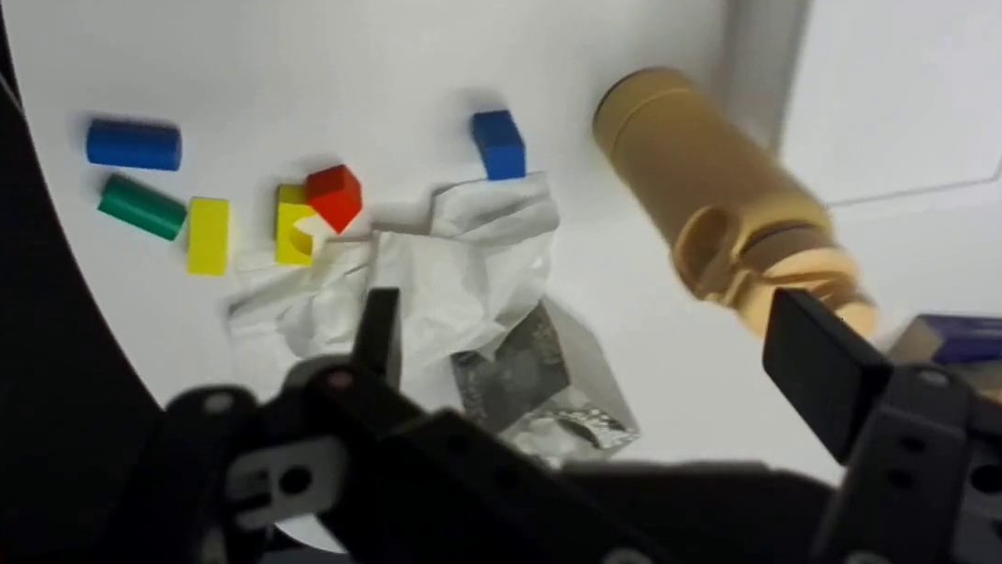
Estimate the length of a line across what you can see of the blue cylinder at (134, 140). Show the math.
Actual size ≈ 3.5 cm
Edge pixels: (132, 167), (136, 121)
Size in the image = √((136 - 132)² + (167 - 121)²) = 46 px
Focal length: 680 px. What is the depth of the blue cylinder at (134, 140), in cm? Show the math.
Distance = focal length · actual size / size in the image = 680 · 3.5 / 46 = 51.7 cm
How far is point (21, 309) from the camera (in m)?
1.476
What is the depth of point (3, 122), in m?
1.226
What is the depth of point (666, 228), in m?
0.478
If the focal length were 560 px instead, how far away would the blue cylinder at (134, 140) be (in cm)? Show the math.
Distance = focal length · actual size / size in the image = 560 · 3.5 / 46 = 42.6 cm
